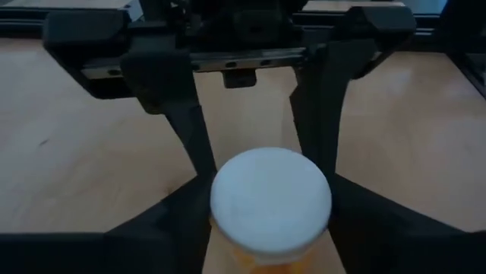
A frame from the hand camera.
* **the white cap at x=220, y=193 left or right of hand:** left
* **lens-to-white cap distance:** 9.1 centimeters
